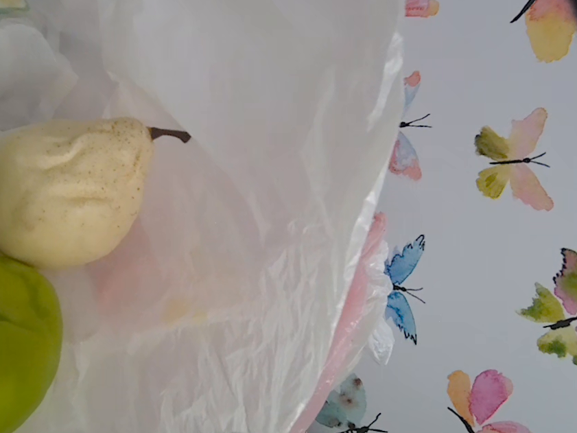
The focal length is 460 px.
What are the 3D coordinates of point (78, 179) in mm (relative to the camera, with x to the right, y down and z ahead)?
(-88, -14, 179)

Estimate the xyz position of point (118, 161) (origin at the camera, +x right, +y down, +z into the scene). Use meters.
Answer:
(-0.075, -0.022, 0.192)

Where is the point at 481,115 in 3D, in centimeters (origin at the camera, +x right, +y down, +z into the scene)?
(25.4, -13.1, 68.2)

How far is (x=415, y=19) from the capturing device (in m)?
0.70

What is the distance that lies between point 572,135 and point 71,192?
653 mm

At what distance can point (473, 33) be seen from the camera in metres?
0.69

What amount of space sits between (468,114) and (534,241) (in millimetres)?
175

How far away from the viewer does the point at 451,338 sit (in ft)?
2.26

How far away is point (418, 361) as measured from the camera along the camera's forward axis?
702 millimetres

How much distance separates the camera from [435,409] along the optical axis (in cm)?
69.7

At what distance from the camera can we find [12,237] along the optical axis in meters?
0.17

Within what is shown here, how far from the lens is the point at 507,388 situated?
26.44 inches

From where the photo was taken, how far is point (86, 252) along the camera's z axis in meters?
0.19

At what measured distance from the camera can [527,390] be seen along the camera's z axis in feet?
2.18

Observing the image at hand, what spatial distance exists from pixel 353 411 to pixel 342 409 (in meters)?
0.02
